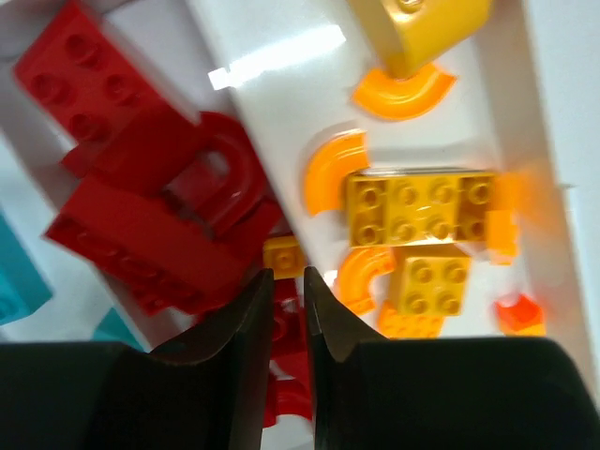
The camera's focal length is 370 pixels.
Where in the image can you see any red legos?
column 141, row 244
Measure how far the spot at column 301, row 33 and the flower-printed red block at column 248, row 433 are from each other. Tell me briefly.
This photo doesn't show any flower-printed red block.
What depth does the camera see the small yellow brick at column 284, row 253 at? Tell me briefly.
Depth: 16.0 cm.
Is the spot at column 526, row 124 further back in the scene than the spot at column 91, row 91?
yes
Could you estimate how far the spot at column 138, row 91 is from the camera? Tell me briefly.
Estimated at 11.6 cm.
